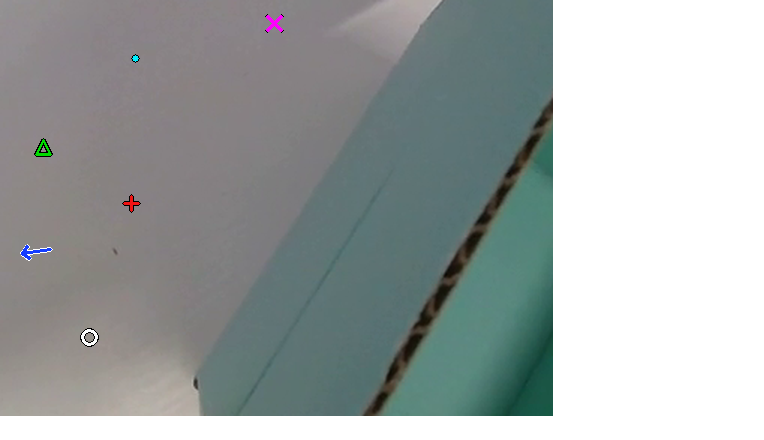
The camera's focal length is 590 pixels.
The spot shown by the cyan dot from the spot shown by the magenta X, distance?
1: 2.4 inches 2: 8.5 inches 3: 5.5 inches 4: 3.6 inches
1
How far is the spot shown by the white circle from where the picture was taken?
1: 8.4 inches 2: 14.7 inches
1
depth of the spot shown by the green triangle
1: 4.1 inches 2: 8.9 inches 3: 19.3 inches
2
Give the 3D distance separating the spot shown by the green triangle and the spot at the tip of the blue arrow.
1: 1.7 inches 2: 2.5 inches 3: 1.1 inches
1
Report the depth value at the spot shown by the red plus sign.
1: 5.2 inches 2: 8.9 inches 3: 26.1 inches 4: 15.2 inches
2
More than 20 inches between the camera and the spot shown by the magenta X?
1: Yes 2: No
2
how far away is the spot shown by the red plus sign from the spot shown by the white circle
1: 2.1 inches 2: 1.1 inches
1
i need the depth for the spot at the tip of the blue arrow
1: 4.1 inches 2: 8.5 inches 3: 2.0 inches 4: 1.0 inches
2
